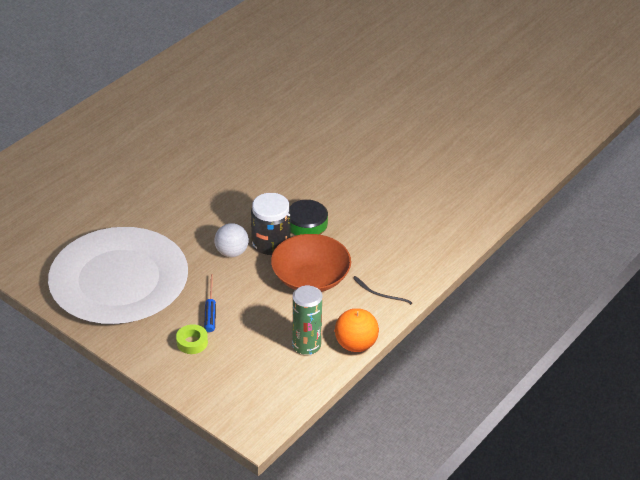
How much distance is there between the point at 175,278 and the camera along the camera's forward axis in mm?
2492

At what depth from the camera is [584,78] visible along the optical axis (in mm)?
3020

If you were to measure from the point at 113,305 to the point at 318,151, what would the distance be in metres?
0.61

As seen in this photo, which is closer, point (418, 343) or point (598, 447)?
point (598, 447)

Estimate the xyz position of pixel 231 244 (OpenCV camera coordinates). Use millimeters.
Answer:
(-172, 9, 2510)

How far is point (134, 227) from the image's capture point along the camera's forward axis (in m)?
2.59

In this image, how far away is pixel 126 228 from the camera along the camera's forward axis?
2.59 metres

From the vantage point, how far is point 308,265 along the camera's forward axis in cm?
253.5

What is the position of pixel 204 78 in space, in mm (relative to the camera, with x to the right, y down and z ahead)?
(-267, -374, 2995)

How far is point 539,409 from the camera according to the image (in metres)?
2.11

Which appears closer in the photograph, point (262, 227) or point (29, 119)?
point (262, 227)

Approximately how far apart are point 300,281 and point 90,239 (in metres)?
0.43

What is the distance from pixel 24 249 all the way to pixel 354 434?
3.660ft

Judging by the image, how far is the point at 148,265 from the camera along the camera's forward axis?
99.52 inches

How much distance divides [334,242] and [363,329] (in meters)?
0.26

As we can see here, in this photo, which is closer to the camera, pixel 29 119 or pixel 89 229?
pixel 89 229

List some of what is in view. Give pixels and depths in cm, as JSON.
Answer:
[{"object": "jar", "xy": [270, 222], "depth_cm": 249.9}, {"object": "can", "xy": [308, 217], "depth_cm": 259.3}]

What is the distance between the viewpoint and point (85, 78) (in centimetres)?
442.8
